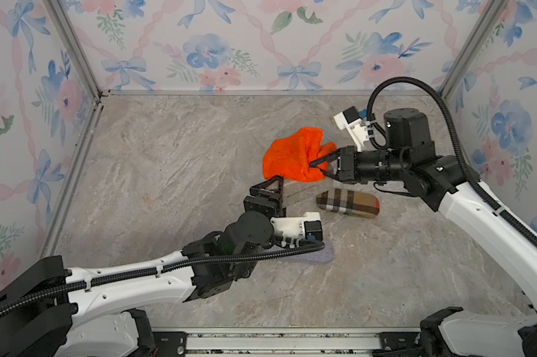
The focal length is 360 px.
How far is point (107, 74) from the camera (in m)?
1.210
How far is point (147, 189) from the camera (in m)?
1.006
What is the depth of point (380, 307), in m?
0.819
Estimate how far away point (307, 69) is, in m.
1.206
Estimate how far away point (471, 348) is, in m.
0.621
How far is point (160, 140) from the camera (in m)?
1.113
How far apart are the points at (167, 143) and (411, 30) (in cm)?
80.6
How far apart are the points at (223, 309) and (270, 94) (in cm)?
68.7
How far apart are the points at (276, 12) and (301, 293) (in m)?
0.744
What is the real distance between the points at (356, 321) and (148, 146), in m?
0.720
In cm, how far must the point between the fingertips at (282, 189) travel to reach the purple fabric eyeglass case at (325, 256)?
22.5
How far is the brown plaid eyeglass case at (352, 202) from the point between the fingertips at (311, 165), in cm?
26.7
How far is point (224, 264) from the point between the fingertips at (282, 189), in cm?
22.2
